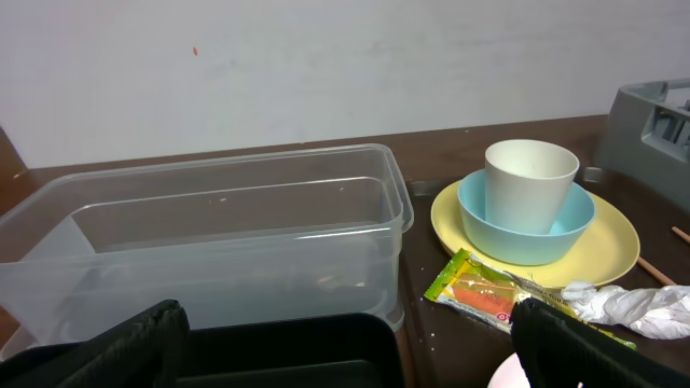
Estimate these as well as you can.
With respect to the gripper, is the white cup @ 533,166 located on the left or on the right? Right
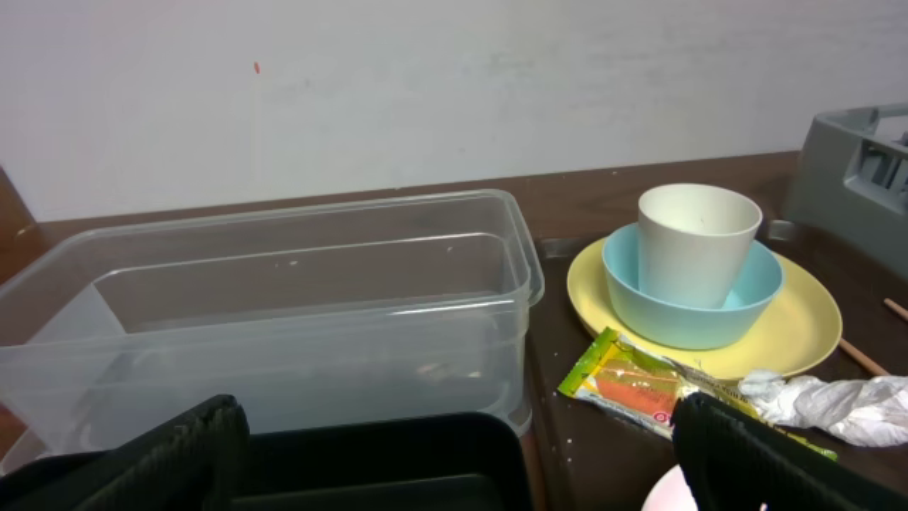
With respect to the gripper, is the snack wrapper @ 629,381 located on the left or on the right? Right
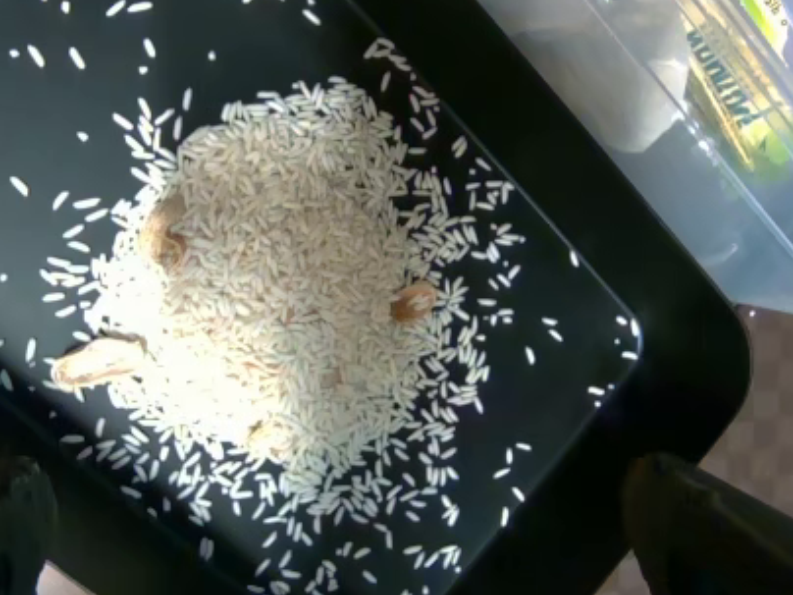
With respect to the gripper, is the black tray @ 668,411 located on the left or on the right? Right
